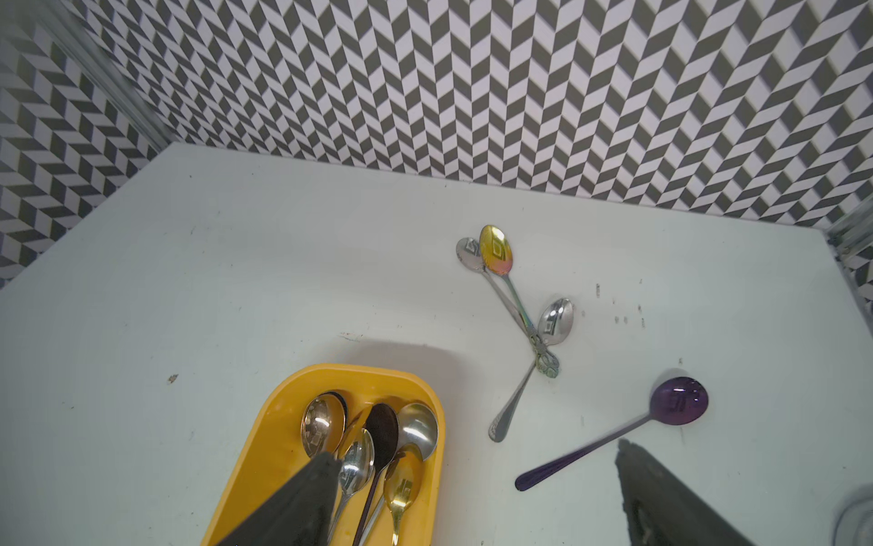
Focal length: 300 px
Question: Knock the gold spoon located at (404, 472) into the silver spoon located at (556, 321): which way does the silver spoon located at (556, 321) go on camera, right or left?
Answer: Right.

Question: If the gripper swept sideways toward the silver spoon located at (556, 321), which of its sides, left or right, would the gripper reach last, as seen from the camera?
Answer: Right.

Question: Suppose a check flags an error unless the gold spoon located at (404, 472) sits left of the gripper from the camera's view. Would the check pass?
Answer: Yes.

